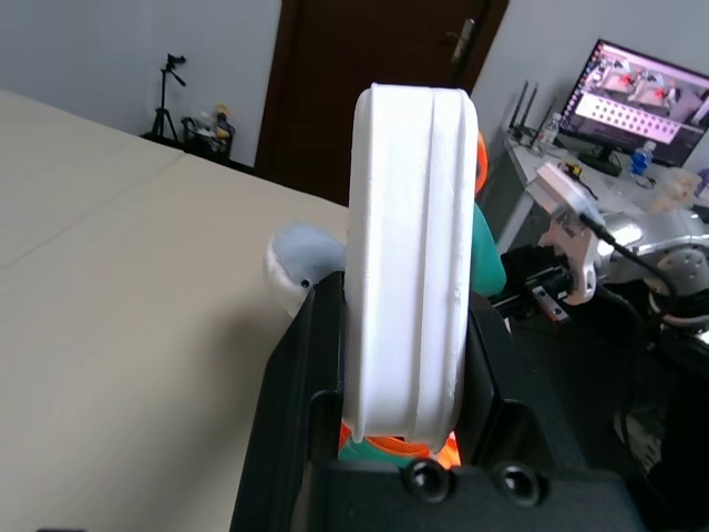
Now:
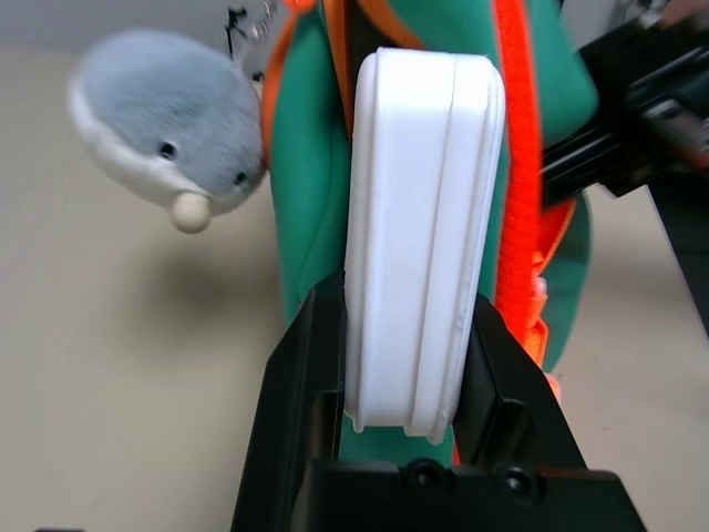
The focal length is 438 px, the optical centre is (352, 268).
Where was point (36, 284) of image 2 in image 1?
[79, 358]
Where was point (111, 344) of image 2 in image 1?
[149, 408]
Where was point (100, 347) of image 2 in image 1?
[140, 410]
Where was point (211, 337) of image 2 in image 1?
[222, 405]
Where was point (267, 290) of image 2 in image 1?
[259, 372]
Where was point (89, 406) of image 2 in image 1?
[141, 453]
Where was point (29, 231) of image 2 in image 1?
[65, 312]
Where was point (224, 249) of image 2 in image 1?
[224, 338]
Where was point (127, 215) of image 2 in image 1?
[145, 305]
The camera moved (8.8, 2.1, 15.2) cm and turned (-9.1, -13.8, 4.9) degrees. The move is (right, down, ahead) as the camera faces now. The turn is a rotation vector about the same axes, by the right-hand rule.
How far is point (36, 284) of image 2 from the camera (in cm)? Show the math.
Match in image 1: (79, 358)
Lens distortion: small
With the camera's turn undone = (79, 358) rotated by (9.1, 13.8, -4.9) degrees = (217, 297)
Disparity in x = 217 − 36 = 181 px
Pixels from centre = 217 − 352 = -135 px
Depth = (focal length × move right − pixels from centre × move ahead) ÷ disparity = (438 × 8.8 − (-135) × 15.2) ÷ 181 = (3854.4 − (-2052)) ÷ 181 = 5906.4 ÷ 181 = 32.6 cm
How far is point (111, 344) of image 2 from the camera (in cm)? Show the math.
Match in image 1: (149, 408)
Lens distortion: small
With the camera's turn undone = (149, 408) rotated by (9.1, 13.8, -4.9) degrees = (280, 338)
Disparity in x = 280 − 111 = 169 px
Pixels from centre = 280 − 352 = -72 px
Depth = (focal length × move right − pixels from centre × move ahead) ÷ disparity = (438 × 8.8 − (-72) × 15.2) ÷ 169 = (3854.4 − (-1094.4)) ÷ 169 = 4948.8 ÷ 169 = 29.3 cm
